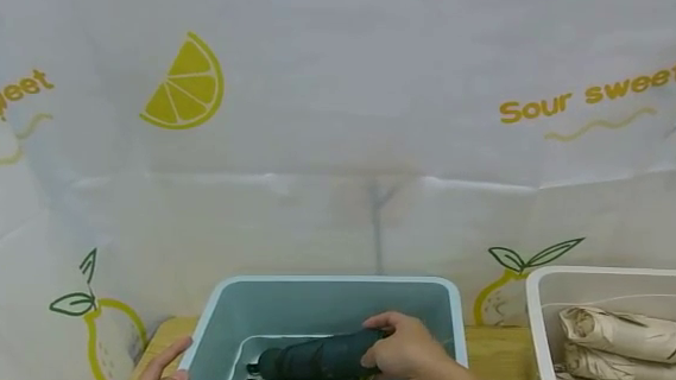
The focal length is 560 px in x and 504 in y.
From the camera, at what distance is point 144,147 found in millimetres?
646

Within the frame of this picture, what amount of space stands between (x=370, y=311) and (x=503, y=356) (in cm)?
18.8

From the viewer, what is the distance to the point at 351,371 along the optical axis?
593 millimetres

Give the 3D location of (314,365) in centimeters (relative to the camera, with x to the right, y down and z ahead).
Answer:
(-2.6, 22.0, 60.7)

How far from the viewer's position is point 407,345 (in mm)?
500

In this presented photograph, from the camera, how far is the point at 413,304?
0.637 meters

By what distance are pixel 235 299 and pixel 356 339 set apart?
169mm

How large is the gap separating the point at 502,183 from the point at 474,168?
0.117ft

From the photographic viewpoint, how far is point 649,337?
0.550 m

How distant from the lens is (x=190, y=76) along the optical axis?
585 mm

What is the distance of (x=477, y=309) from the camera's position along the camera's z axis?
28.87 inches

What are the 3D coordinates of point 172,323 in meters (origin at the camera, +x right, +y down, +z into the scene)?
(-0.235, 0.213, 0.787)

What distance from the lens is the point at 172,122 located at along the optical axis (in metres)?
0.621

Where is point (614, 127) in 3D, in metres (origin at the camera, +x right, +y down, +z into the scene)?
(0.273, -0.067, 0.546)

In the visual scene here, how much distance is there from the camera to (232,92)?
0.594 meters
